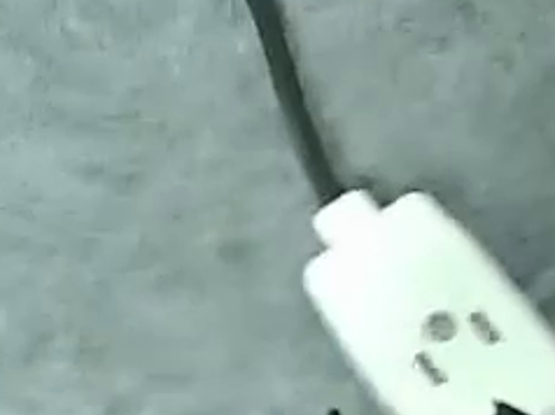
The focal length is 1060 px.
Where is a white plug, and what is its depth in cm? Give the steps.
Location: (439, 332)
Edges: (366, 381), (502, 271)
Span in the image = √((502 - 366)² + (381 - 271)²) = 175 px
True span ≈ 2.8 cm
Depth = focal length × true span / span in the image = 1060 × 2.8 / 175 = 17.0 cm
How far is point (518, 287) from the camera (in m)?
0.19
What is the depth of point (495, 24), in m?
0.18
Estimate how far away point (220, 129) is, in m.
0.19
